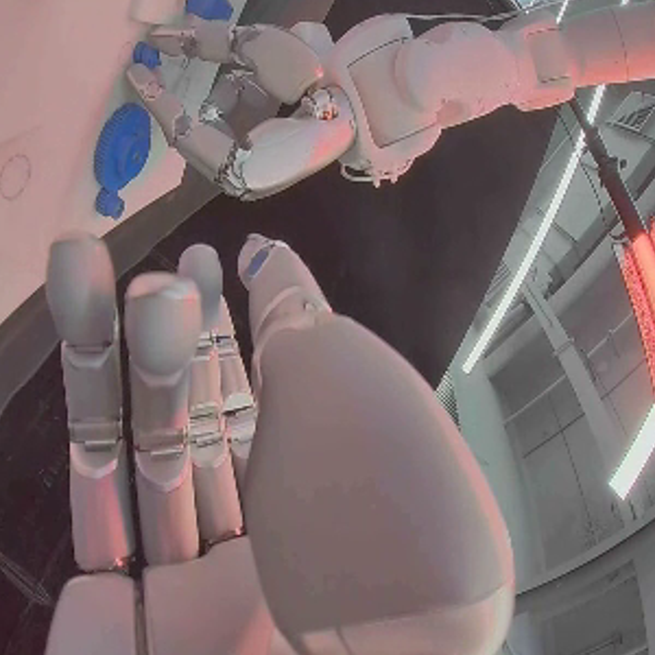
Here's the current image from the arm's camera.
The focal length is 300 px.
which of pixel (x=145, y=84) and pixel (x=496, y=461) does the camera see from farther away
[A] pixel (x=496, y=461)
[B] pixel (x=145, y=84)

A

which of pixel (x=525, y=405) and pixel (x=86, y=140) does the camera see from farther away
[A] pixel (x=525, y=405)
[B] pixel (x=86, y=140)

A

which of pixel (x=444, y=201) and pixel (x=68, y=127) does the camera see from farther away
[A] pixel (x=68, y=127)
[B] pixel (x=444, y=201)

B

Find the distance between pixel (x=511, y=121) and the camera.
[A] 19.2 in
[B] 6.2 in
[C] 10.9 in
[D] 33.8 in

D

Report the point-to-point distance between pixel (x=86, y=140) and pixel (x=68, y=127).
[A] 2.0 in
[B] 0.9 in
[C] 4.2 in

B

